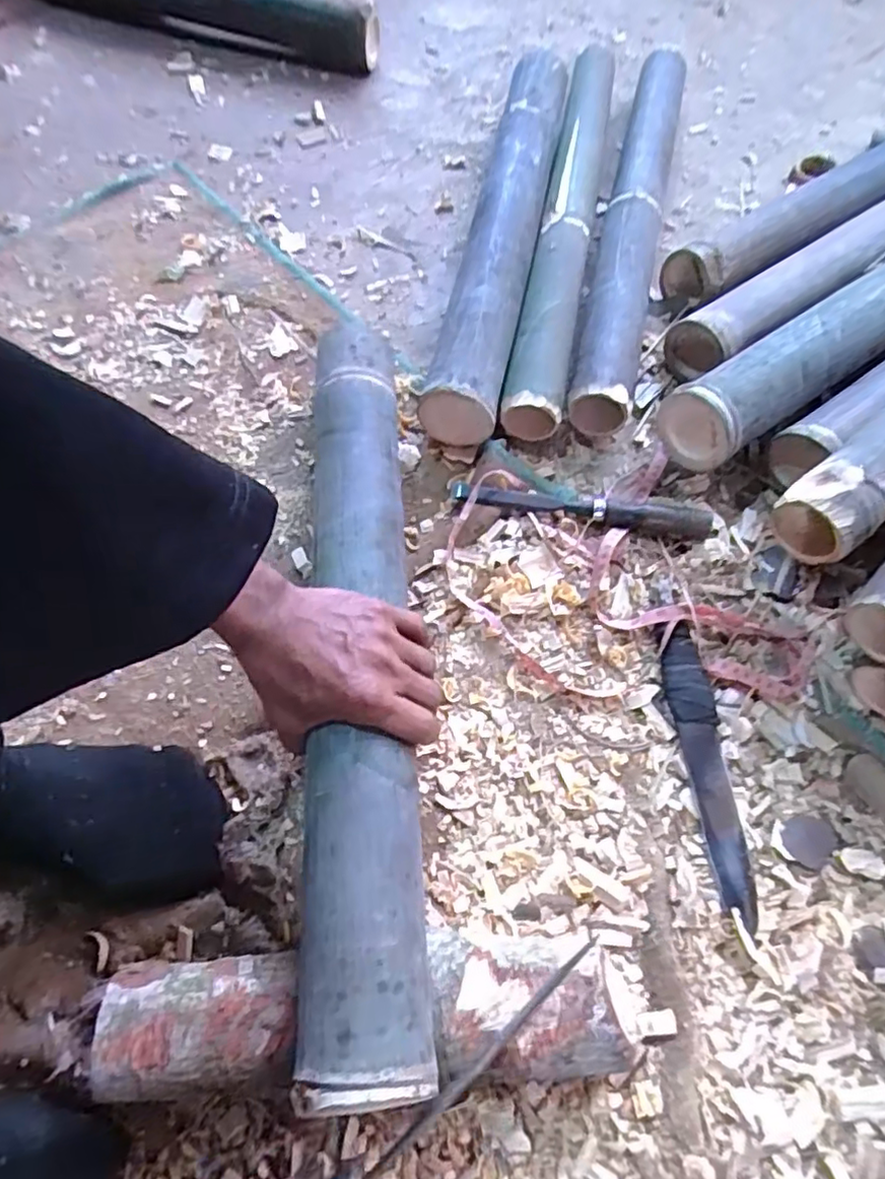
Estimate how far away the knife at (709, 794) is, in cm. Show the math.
Edge pixels: (671, 632), (755, 934)
Physical size across the line of sight ≈ 25.1 cm
Size in pixels = √((755 − 671)² + (934 − 632)²) = 313 px
Focal length ≈ 650 px
Depth = focal length × physical size ÷ size in pixels = 650 × 25.1 ÷ 313 = 52.1 cm
